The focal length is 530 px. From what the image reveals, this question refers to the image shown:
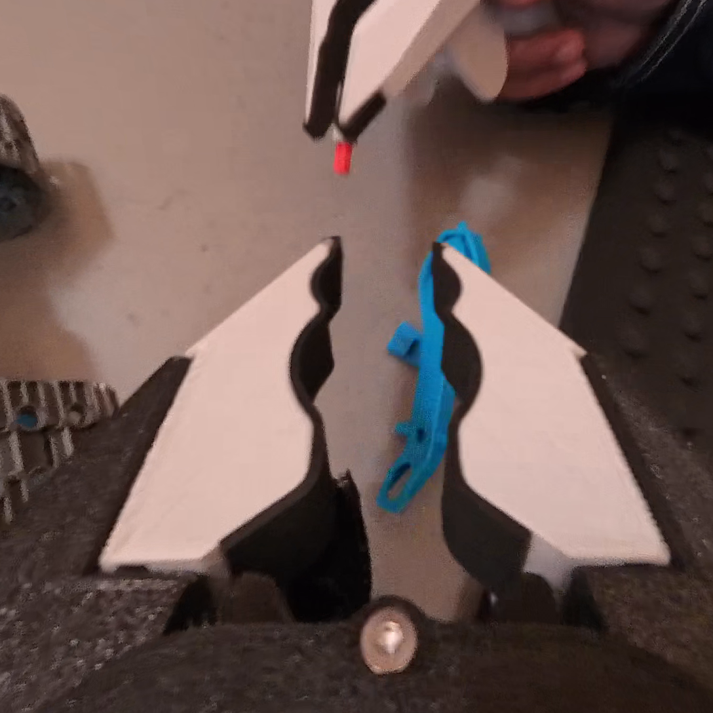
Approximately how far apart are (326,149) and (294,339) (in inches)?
6.71

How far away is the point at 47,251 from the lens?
0.673 feet

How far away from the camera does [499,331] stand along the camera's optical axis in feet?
0.320

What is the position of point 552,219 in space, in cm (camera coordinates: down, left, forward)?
(-6.7, -9.6, 24.1)

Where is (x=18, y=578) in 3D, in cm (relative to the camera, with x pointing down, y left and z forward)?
(2.4, 3.8, 6.7)

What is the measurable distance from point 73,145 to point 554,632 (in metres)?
0.247

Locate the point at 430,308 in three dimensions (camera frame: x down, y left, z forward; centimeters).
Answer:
(-2.0, -3.0, 20.5)

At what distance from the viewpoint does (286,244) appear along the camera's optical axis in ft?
0.720

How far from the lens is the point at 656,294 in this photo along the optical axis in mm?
209

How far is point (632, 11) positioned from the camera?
19.7cm

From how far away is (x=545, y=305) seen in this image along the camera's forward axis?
0.224 m

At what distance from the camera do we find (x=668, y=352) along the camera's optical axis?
200 mm

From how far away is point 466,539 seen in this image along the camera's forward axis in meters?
0.078

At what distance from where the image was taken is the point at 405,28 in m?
0.130
